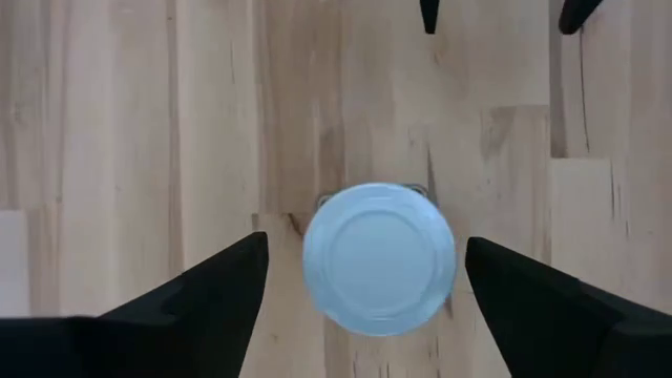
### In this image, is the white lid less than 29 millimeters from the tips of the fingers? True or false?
true

